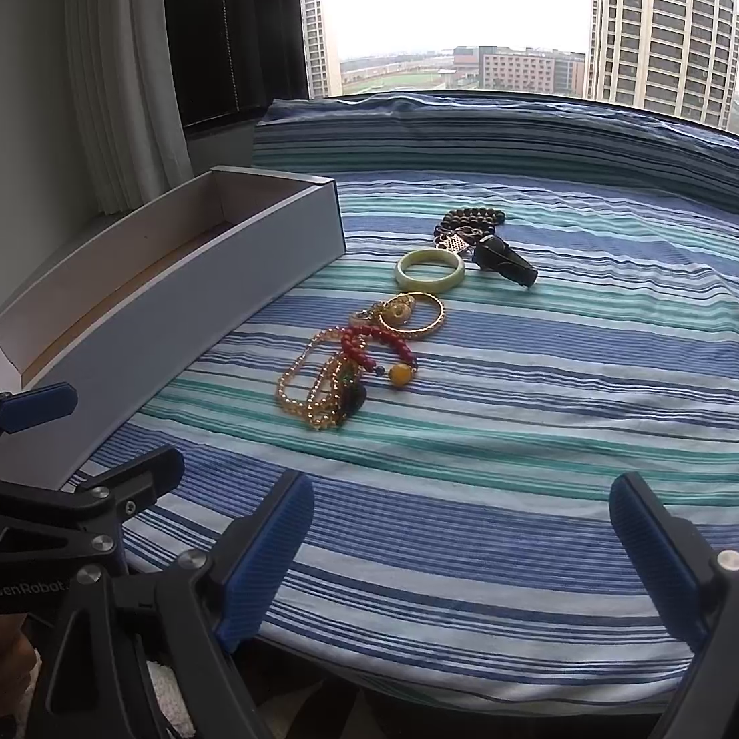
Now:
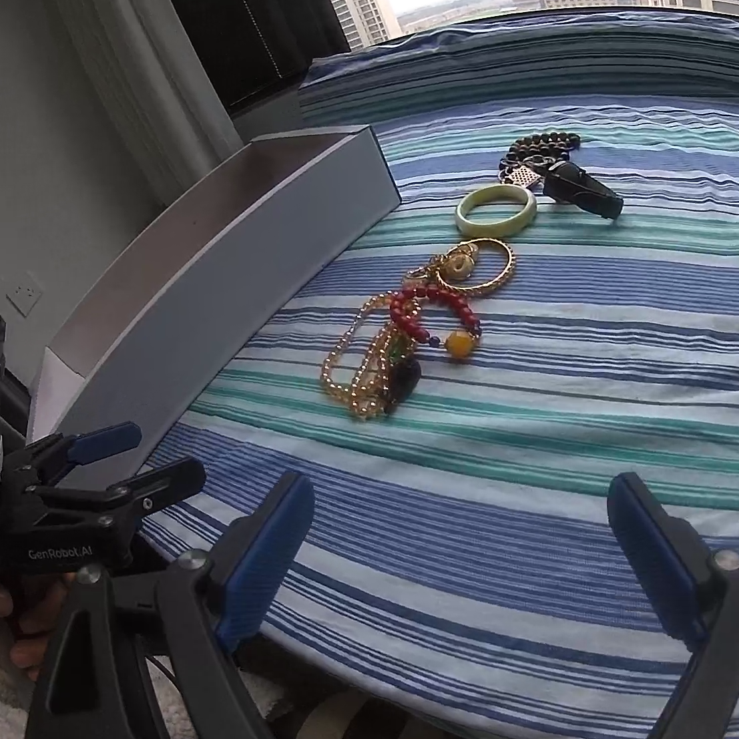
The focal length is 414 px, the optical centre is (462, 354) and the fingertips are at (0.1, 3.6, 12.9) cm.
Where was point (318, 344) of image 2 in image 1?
[271, 365]
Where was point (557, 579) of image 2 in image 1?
[489, 553]
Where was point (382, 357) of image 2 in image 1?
[335, 379]
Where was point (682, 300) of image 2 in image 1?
[580, 353]
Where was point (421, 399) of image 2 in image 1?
[366, 416]
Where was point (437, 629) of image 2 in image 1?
[391, 598]
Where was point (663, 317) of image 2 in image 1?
[565, 364]
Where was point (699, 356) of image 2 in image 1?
[592, 393]
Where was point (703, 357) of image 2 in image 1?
[595, 394]
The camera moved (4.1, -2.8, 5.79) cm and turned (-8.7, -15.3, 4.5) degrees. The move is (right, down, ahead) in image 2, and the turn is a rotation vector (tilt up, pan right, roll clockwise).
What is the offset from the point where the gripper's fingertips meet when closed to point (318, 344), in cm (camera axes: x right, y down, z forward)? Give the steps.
Match in image 1: (271, 365)
Lens distortion: too large to triangulate
Depth: about 31.8 cm
Right of the camera: about -11.5 cm
Down from the camera: about -0.8 cm
Offset = (right, down, depth) - fingertips = (-11.5, -0.8, 31.8) - (0.1, 3.6, 12.9) = (-11.6, -4.4, 18.9) cm
Is that point where the fingertips would close? no
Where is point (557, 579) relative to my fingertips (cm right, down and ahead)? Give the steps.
Match in image 1: (489, 553)
Lens distortion: too large to triangulate
Depth: about 18.1 cm
Right of the camera: about 4.7 cm
Down from the camera: about 11.3 cm
Offset = (right, down, depth) - fingertips = (4.7, 11.3, 18.1) - (0.1, 3.6, 12.9) = (4.6, 7.7, 5.2) cm
Is that point where the fingertips would close? no
